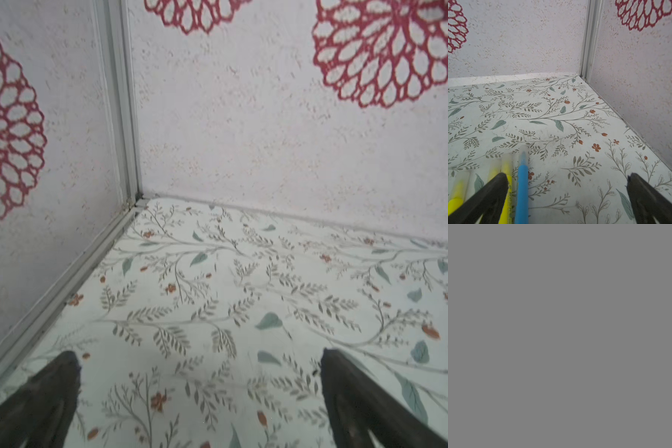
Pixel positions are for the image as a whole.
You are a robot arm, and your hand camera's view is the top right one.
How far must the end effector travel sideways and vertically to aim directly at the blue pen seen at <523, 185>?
left by 6.3 centimeters, then down by 7.6 centimeters
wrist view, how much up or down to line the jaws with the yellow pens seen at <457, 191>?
down by 7.7 centimeters
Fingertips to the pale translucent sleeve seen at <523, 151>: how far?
about 14.1 centimeters
